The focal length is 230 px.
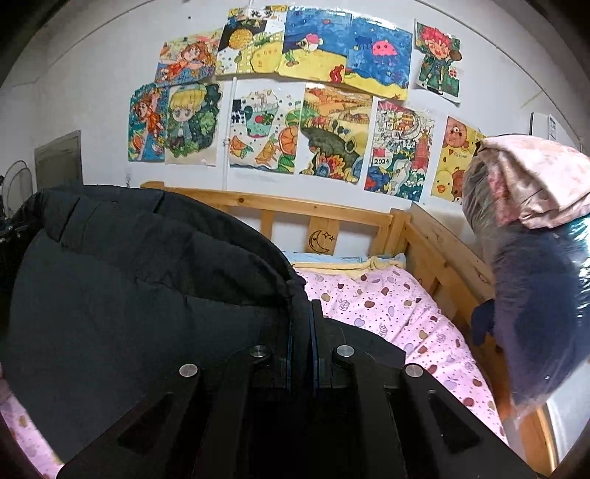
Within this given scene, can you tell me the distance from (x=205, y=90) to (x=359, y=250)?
36.01 inches

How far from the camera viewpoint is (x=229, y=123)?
747mm

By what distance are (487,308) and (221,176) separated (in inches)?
36.74

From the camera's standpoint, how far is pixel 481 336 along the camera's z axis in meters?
0.280

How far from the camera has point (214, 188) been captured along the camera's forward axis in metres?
0.871

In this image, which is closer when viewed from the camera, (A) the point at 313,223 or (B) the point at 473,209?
(B) the point at 473,209

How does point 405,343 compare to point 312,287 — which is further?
point 312,287

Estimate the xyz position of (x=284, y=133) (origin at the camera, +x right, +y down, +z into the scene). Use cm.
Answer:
(-4.7, -42.6, 76.0)

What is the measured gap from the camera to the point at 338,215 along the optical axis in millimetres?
833

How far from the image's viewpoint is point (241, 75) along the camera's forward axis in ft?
2.130

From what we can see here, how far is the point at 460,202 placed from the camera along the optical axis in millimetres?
822

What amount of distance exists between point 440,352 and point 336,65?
2.936ft

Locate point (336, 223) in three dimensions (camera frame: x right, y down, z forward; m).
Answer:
(0.147, -0.097, 0.851)

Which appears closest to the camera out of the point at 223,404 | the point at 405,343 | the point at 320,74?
the point at 223,404

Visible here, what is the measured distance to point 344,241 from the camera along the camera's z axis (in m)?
0.916

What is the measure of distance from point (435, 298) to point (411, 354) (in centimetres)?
35.5

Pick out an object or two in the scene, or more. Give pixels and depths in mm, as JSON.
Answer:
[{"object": "wooden bed rail", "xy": [325, 214], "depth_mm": 834}, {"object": "pink fruit-print sheet", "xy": [398, 317], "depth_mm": 359}]

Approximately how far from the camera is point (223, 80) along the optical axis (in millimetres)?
659
